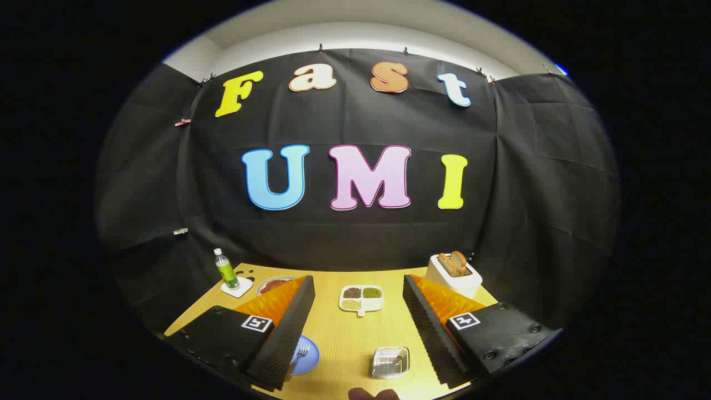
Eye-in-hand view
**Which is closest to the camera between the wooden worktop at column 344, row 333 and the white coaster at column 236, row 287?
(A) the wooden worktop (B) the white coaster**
(A)

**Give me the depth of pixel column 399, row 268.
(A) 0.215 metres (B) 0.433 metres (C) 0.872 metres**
(C)

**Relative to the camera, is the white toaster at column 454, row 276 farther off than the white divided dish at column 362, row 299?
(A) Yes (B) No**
(B)

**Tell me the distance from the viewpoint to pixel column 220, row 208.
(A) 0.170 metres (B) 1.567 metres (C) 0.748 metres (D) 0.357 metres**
(C)

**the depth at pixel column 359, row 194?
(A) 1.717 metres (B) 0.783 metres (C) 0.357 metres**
(B)

